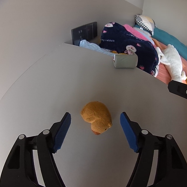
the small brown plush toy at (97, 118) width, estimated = 4.4 cm
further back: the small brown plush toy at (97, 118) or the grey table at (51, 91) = the grey table
